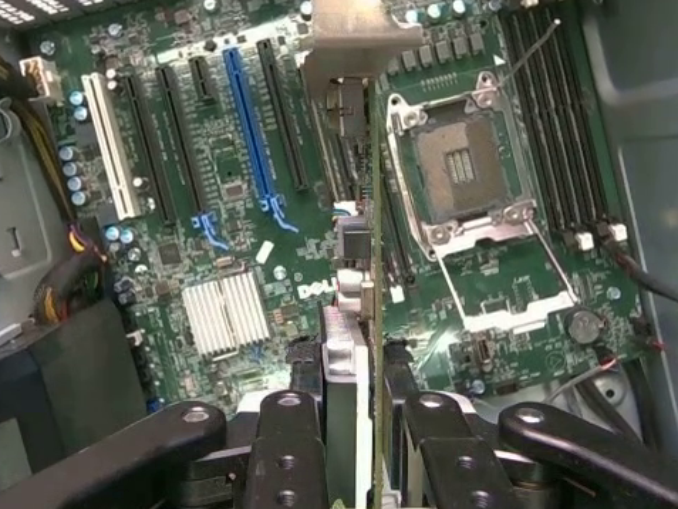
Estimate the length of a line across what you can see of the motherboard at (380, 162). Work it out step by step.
Actual span: about 30.5 cm
Edge pixels: (103, 233), (597, 107)
Span in the image = sqrt((597 - 103)^2 + (233 - 107)^2) = 510 px
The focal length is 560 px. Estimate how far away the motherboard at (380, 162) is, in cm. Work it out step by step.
Distance from the camera = focal length * actual span / span in the image = 560 * 30.5 / 510 = 33.5 cm
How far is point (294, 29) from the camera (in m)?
0.331
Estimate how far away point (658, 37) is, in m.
0.276
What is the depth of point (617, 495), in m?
0.086
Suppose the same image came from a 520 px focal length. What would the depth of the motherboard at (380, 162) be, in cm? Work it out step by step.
Distance from the camera = focal length * actual span / span in the image = 520 * 30.5 / 510 = 31.1 cm
